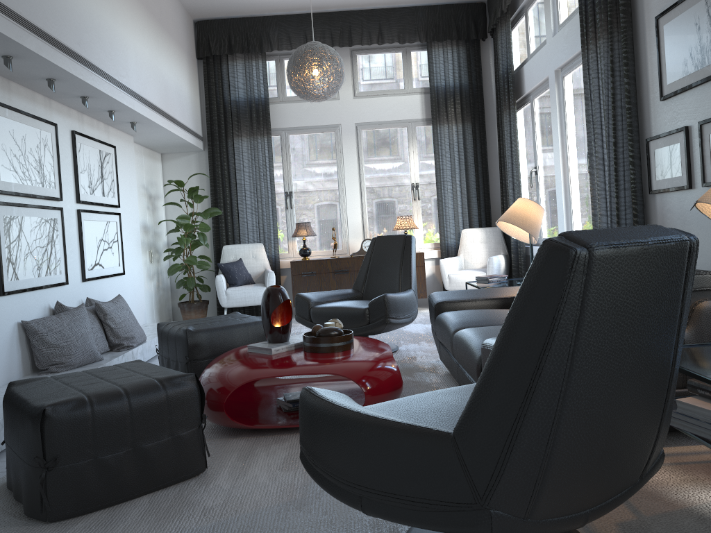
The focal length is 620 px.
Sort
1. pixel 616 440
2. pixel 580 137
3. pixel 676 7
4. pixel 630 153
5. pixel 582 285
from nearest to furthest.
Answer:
pixel 582 285, pixel 616 440, pixel 676 7, pixel 630 153, pixel 580 137

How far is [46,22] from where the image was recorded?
10.9ft

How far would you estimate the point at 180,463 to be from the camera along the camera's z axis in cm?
217

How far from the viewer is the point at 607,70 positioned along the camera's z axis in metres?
3.85

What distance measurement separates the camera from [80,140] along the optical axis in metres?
4.51

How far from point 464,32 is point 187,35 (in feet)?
9.74

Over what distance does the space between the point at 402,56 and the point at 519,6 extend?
4.66 ft

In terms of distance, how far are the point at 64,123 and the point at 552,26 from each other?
3.87 meters

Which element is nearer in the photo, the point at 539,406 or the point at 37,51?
the point at 539,406

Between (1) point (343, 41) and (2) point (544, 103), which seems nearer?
(2) point (544, 103)

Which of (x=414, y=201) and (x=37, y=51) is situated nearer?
(x=37, y=51)

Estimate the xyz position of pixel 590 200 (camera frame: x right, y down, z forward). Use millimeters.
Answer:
(1788, -317, 4680)

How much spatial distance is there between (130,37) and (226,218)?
98.1 inches

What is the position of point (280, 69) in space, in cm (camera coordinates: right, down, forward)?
(-83, -193, 686)

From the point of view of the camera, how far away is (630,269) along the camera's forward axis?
3.65ft

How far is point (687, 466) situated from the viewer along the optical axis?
2.03 meters

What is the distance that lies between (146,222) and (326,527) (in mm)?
5019

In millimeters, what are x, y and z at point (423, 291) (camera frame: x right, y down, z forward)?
(706, 521, 6413)

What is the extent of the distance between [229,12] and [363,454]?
242 inches

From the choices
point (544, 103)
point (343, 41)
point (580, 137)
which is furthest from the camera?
point (343, 41)

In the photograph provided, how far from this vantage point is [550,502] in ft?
3.98

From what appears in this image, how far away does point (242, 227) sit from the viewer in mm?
6764

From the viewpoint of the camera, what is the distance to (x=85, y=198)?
453 centimetres
